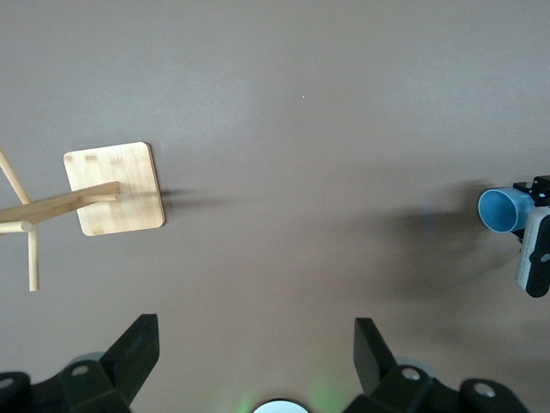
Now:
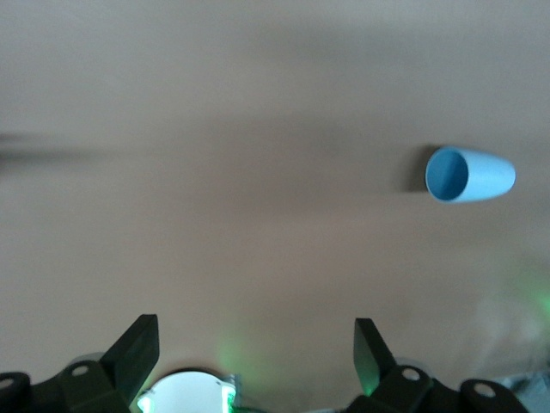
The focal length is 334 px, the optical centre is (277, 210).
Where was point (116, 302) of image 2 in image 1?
[228, 320]
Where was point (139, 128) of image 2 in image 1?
[255, 182]
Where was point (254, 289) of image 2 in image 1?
[337, 315]
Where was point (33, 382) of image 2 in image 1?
on the gripper
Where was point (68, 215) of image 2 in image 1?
[205, 244]
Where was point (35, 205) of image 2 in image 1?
[186, 237]
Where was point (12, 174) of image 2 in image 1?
[177, 215]
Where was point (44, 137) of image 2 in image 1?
[199, 190]
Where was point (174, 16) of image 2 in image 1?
[279, 112]
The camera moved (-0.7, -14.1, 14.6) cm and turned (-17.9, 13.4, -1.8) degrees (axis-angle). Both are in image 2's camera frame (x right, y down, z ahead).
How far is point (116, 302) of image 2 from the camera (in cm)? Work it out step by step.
Match in image 1: (228, 320)
Lens distortion: small
Corrected for the turn = (228, 320) rotated by (17.9, -13.4, 1.8) degrees = (146, 212)
Disparity in y = 212 − 302 = -90 px
Pixels from centre = 212 − 210 = 2 px
Depth = (focal length × move down − pixels from centre × move ahead) / disparity = (334 × (-14.1) − 2 × 14.6) / (-90) = (-4709.4 − 29.2) / (-90) = -4738.6 / (-90) = 52.7 cm
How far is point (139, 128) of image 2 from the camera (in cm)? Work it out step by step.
Match in image 1: (255, 182)
Lens distortion: small
Corrected for the turn = (255, 182) rotated by (17.9, -13.4, 1.8) degrees = (171, 64)
Disparity in y = 64 − 128 = -64 px
Pixels from centre = 64 − 210 = -146 px
Depth = (focal length × move down − pixels from centre × move ahead) / disparity = (334 × (-14.1) − (-146) × 14.6) / (-64) = (-4709.4 − (-2131.6)) / (-64) = -2577.8 / (-64) = 40.3 cm
